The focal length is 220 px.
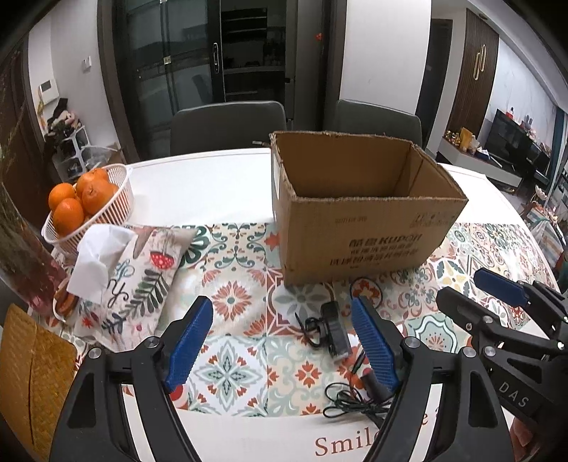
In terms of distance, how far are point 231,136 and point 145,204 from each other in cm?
33.0

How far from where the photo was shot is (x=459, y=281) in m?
0.29

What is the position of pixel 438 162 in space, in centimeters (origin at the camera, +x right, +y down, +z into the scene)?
(200.8, -101.9, 213.4)

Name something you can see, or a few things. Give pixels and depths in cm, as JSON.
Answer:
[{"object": "black power adapter", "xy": [334, 332], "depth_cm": 22.3}, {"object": "cardboard box", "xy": [359, 217], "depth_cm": 19.3}, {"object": "patterned table runner", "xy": [234, 302], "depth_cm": 27.4}]

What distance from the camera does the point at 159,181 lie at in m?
0.47

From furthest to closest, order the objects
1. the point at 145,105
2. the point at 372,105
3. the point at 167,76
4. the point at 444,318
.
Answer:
the point at 145,105
the point at 167,76
the point at 372,105
the point at 444,318

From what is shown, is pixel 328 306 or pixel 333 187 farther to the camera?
pixel 333 187

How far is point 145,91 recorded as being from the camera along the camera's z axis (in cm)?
102.4

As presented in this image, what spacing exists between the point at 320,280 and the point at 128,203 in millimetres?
405

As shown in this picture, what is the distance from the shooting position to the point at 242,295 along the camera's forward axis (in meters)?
0.28

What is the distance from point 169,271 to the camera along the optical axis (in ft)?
0.87

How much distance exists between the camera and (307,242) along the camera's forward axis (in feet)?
0.71

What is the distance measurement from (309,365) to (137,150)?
1.89m

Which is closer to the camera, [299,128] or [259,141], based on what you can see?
[259,141]

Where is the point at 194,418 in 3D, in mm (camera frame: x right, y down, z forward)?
(-99, 199, 172)

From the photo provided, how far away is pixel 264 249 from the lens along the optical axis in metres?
0.33

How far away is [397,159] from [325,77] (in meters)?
1.22

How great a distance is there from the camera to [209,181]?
1.501 ft
